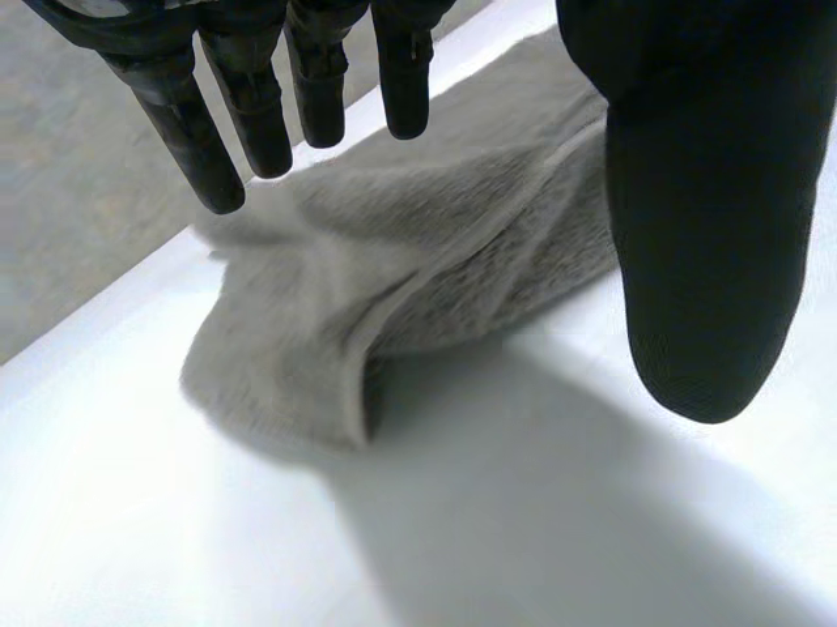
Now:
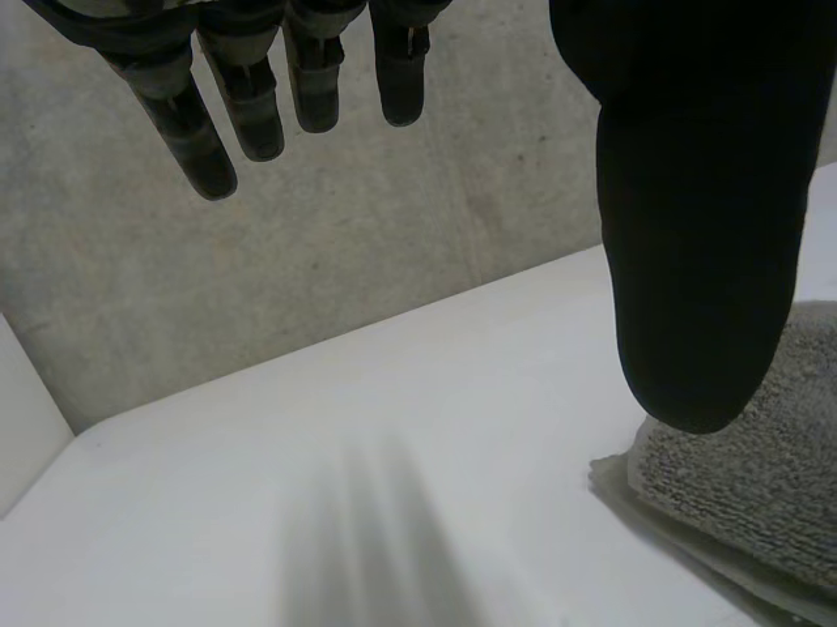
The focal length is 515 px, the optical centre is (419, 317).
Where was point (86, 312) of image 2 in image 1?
out of view
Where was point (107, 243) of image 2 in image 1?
out of view
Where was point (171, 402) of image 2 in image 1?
[42, 344]
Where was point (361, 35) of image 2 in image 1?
out of view
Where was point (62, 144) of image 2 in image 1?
out of view
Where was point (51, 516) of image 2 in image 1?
out of view
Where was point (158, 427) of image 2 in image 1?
[34, 371]
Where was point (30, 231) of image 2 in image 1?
out of view
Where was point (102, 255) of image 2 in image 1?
out of view
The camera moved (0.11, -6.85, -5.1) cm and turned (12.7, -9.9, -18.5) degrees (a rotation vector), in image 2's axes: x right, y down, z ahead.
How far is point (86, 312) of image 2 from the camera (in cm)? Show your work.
In image 1: out of view, so can't triangulate
Depth by eye ≈ 62.9 cm
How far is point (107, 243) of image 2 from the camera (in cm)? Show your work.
In image 1: out of view, so can't triangulate
Depth by eye ≈ 61.4 cm
